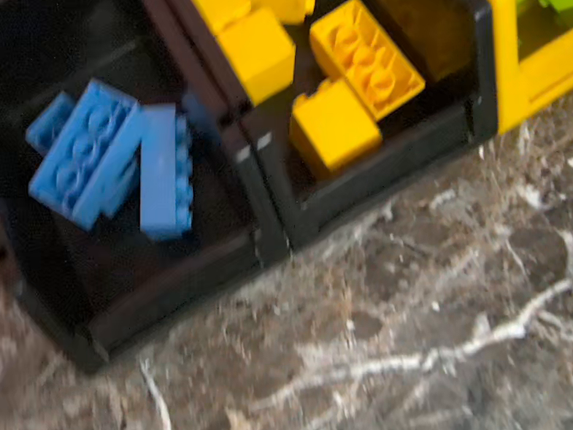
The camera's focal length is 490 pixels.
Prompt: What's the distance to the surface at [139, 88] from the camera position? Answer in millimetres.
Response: 304 mm

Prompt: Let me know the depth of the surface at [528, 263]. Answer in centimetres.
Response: 28.6 cm

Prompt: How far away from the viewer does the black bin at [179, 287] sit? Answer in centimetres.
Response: 23.4 cm

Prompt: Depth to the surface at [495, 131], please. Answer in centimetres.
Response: 27.2 cm

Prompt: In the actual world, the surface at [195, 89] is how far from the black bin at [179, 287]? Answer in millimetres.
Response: 87 mm

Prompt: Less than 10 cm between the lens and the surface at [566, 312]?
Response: Nope

